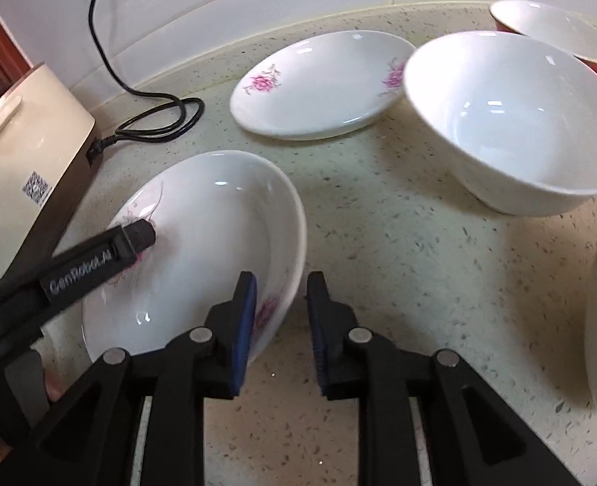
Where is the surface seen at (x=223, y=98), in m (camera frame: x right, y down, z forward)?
(-0.074, -0.143, 0.254)

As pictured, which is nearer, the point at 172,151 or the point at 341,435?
the point at 341,435

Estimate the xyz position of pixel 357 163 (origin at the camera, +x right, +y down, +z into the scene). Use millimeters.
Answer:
(34, -44, 156)

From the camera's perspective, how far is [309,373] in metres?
0.110

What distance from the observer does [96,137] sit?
0.267m

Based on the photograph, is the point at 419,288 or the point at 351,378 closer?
the point at 351,378

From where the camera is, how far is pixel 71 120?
226 millimetres

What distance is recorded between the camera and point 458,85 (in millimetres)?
110

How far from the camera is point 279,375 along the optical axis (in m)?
0.113

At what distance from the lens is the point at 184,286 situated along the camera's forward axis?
143 millimetres

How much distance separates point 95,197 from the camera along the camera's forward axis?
0.253m

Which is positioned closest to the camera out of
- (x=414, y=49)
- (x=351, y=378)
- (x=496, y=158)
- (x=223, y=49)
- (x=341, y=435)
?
(x=351, y=378)

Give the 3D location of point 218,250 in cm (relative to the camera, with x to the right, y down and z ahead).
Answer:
(-4.2, 0.4, 14.8)

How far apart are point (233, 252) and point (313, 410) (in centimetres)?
8.6

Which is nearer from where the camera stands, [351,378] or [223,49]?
[351,378]

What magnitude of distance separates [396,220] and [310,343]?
68mm

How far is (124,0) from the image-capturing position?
0.187 meters

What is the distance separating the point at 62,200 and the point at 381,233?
30.8 centimetres

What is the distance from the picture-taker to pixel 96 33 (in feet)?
0.722

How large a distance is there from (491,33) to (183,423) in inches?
7.68

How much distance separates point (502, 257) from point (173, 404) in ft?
0.429

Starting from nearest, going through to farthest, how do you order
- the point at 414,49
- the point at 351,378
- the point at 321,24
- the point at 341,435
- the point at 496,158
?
the point at 351,378
the point at 341,435
the point at 496,158
the point at 414,49
the point at 321,24

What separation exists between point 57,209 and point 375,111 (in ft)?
1.030
